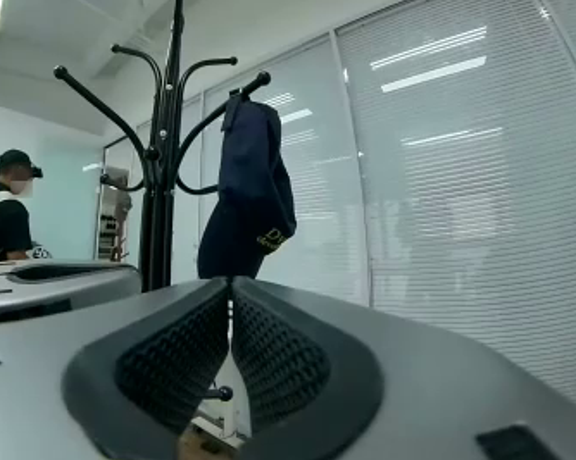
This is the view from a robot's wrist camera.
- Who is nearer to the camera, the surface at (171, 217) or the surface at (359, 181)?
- The surface at (171, 217).
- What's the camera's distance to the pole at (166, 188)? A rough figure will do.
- 0.37 m.
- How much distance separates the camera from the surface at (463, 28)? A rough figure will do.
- 0.89 m.
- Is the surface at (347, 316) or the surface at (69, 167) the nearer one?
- The surface at (347, 316).
